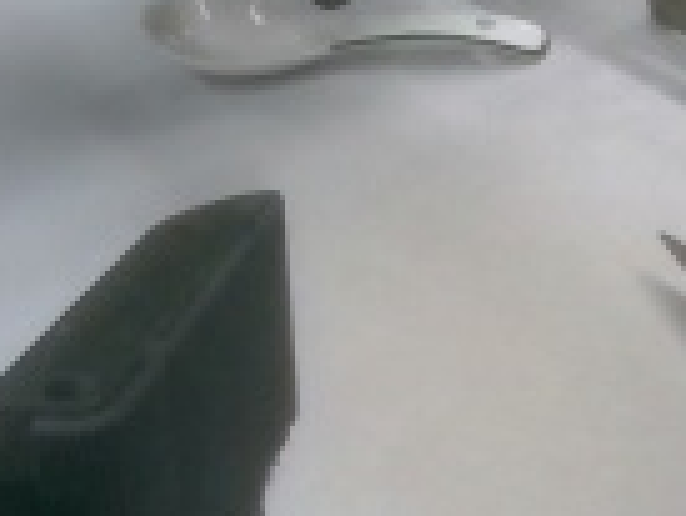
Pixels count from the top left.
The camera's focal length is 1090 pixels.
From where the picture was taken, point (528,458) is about 9.1 inches away.
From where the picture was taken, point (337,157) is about 13.0 inches away.
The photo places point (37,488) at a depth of 2.7 inches.
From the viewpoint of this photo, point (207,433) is 3.2 inches away.
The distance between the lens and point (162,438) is 2.9 inches.
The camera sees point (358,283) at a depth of 11.3 inches.
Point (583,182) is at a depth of 11.5 inches.
